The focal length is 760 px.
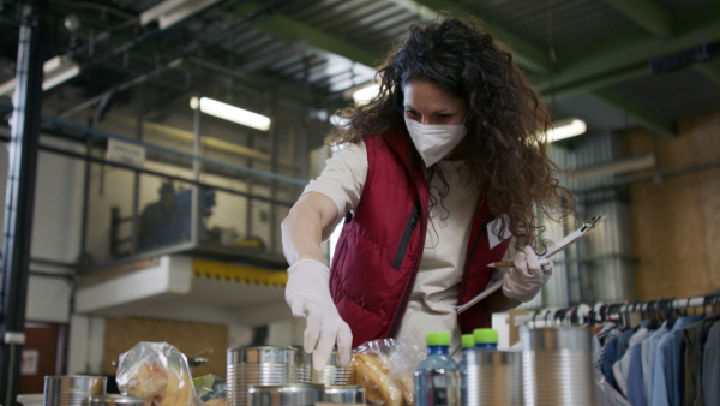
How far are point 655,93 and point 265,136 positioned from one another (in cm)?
567

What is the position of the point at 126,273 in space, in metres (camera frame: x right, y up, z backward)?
(-2.97, -0.89, -9.66)

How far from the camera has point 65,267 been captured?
34.5ft

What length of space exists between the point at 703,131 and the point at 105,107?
8898 millimetres

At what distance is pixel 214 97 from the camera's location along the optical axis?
8719 millimetres

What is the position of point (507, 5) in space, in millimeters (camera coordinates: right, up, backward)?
(1600, 2148, -8250)

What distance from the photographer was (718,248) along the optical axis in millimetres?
11281

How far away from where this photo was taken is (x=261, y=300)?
10.9 metres

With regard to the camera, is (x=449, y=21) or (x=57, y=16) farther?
(x=57, y=16)

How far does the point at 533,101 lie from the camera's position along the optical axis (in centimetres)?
205

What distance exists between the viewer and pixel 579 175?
35.9 feet

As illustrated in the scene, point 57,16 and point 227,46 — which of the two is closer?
point 57,16

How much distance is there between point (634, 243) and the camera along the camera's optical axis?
1259cm

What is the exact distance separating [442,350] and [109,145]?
6358mm

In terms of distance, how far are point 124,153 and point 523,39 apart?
16.1 feet

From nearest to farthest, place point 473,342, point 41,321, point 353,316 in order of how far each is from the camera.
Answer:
point 473,342 < point 353,316 < point 41,321

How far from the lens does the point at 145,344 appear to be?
1398 millimetres

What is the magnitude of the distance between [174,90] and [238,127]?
1.32 metres

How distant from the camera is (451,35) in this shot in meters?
1.87

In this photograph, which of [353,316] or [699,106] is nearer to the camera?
[353,316]

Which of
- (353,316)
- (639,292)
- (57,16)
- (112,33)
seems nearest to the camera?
(353,316)

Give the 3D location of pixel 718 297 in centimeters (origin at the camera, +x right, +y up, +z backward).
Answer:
(173, -46, -366)

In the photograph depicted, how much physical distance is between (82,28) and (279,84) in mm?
2481
